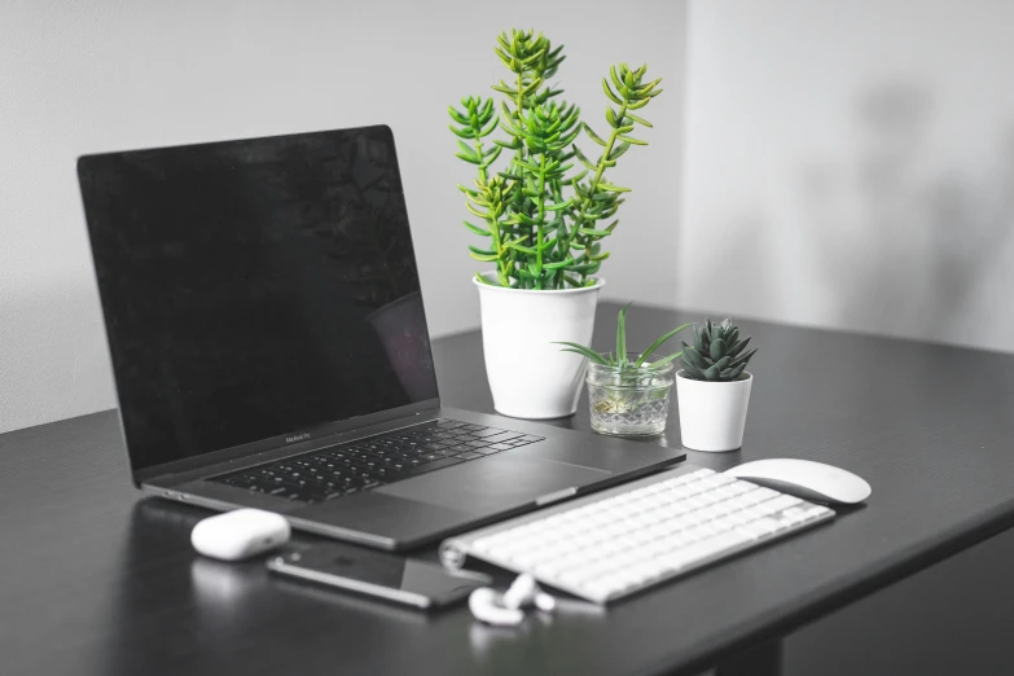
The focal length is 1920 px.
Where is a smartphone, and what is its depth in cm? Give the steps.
Position in the image: (380, 575)
Opposite edges: (268, 560), (491, 583)
Apparent size = sqrt((491 - 268)^2 + (583 - 560)^2) = 224 px
True size ≈ 12.7 cm
Depth = focal length * true size / apparent size = 1920 * 12.7 / 224 = 108.9 cm
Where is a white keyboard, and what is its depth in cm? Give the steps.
Position in the image: (639, 531)
Opposite edges: (444, 562), (833, 512)
Apparent size = sqrt((833 - 444)^2 + (562 - 512)^2) = 392 px
True size ≈ 23.3 cm
Depth = focal length * true size / apparent size = 1920 * 23.3 / 392 = 114.1 cm
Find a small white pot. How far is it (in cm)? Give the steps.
Position in the image: (534, 349)
Opposite edges: (534, 418), (536, 292)
Apparent size = sqrt((536 - 534)^2 + (418 - 292)^2) = 126 px
True size ≈ 9.5 cm
Depth = focal length * true size / apparent size = 1920 * 9.5 / 126 = 144.8 cm
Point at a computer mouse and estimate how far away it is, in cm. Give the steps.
Position in the image: (806, 479)
Opposite edges: (725, 470), (872, 491)
Apparent size = sqrt((872 - 725)^2 + (491 - 470)^2) = 148 px
True size ≈ 9.5 cm
Depth = focal length * true size / apparent size = 1920 * 9.5 / 148 = 123.2 cm
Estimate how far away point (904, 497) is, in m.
1.250
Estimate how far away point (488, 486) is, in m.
1.227
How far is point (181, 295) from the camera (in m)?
1.284
